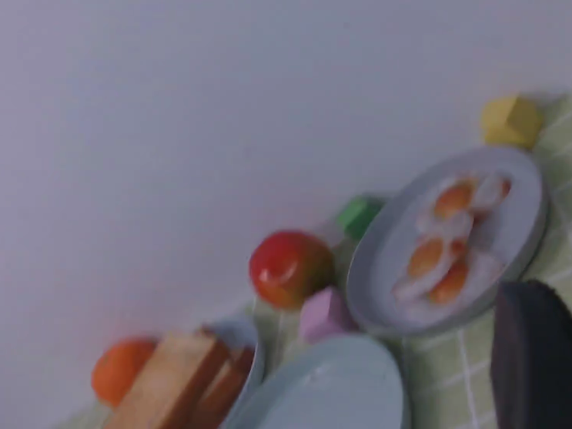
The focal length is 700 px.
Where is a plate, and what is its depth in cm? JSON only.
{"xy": [505, 237], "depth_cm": 48.8}
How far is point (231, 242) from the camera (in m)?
0.718
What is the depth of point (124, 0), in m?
0.577
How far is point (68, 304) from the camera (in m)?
0.781
